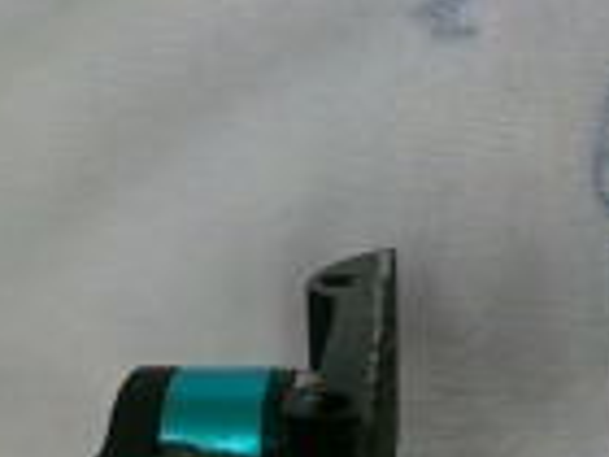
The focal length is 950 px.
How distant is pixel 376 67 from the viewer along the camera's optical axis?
14.4 cm

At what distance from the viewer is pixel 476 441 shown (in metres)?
0.15

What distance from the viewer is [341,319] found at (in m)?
0.09

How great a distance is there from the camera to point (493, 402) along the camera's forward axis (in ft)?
0.48

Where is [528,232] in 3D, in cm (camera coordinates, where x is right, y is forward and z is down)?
(3.4, 14.2, 0.1)

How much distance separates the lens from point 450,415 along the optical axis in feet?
0.49

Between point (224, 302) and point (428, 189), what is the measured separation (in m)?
0.04

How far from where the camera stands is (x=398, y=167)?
0.14m

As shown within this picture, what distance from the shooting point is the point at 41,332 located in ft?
0.52

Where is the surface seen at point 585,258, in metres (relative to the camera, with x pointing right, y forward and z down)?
(0.043, 0.141, 0.005)

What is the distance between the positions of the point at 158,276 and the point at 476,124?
5.5cm

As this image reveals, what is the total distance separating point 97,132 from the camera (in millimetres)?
152

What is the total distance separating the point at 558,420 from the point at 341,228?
0.150 feet

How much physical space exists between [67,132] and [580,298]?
0.273 feet

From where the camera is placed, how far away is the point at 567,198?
140mm

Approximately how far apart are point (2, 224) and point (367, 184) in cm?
5.9

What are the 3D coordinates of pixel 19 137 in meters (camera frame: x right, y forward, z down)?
(-0.044, 0.154, -0.014)
